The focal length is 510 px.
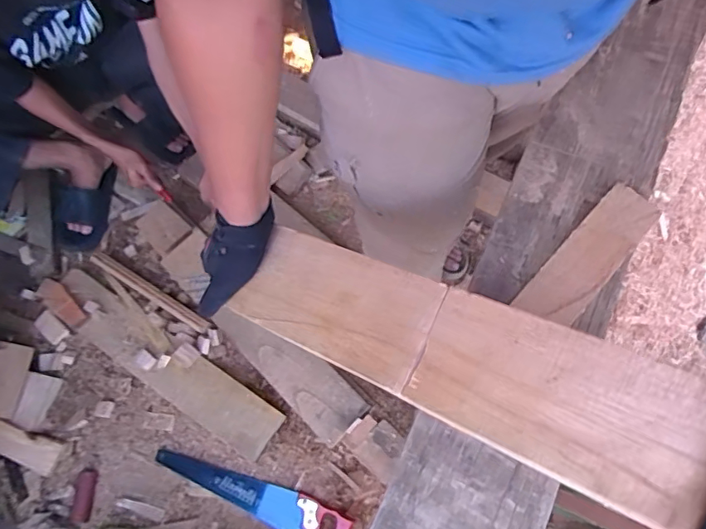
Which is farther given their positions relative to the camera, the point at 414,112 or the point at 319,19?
the point at 414,112

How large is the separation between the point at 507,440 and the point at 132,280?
1023mm

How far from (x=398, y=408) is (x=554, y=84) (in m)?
0.75

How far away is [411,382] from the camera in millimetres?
470

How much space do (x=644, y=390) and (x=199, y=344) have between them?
3.251 feet

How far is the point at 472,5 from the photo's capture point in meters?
0.40

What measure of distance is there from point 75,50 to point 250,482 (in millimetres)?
1005

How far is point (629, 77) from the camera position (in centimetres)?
64.0

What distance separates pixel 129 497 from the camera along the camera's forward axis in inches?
45.06

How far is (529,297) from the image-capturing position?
1.771 ft

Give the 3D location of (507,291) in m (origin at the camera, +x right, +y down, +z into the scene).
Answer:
(0.174, 0.031, 0.561)

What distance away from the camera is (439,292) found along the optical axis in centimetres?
49.7

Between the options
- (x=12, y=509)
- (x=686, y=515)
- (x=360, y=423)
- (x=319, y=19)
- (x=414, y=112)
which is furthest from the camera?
(x=12, y=509)

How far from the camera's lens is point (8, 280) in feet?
4.40

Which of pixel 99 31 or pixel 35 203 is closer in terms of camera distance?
pixel 99 31

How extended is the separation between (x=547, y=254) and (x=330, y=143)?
0.28 metres

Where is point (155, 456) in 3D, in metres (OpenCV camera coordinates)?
(-0.445, 0.437, 1.156)

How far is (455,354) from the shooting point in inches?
18.20

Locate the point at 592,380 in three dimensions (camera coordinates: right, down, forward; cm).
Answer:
(19.5, 9.4, 40.0)

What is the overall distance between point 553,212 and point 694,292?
4.075 ft

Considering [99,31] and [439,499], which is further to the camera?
[99,31]

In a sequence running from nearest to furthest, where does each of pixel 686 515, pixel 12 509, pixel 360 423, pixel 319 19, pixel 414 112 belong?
pixel 686 515 → pixel 319 19 → pixel 414 112 → pixel 360 423 → pixel 12 509

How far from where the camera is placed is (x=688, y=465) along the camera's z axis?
1.157 ft
